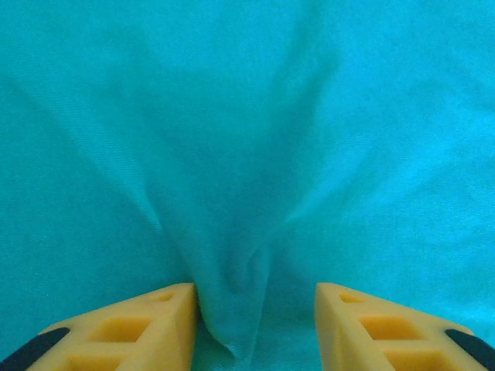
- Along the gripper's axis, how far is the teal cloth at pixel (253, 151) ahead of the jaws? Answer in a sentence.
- Moving straight along its axis, the tool tip reaches the level of the teal cloth at pixel (253, 151) after 0.025 m.
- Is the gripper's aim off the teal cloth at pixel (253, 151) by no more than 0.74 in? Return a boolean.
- false
